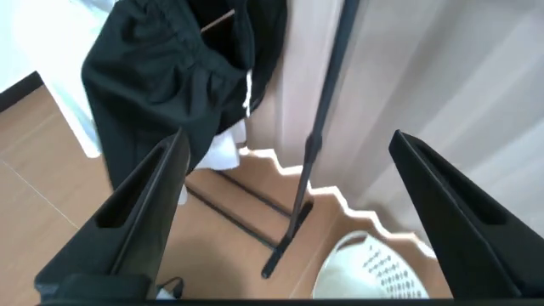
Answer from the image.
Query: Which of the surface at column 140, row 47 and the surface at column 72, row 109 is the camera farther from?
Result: The surface at column 72, row 109.
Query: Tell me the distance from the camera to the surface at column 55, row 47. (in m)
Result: 0.568 m.
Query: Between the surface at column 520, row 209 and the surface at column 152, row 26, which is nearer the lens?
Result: The surface at column 152, row 26.
